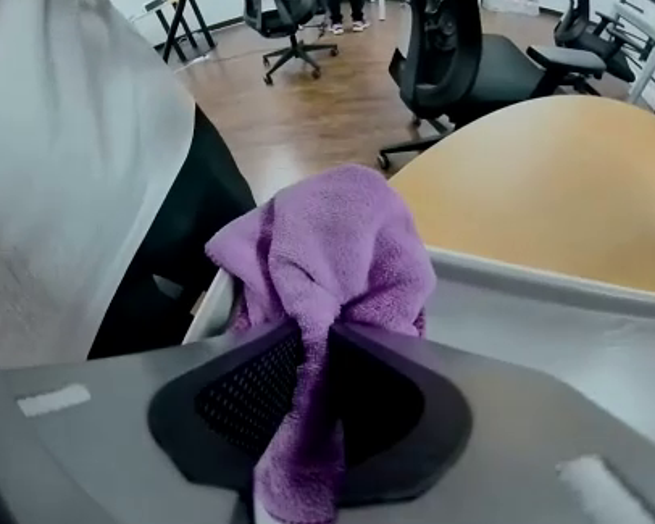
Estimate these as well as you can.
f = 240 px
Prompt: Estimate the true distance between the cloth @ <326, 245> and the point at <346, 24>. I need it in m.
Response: 2.634 m

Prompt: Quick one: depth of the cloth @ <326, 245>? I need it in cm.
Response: 11.0 cm

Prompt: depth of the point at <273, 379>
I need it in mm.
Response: 96 mm

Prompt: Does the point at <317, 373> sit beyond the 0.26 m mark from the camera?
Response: No

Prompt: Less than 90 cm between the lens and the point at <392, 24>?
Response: No

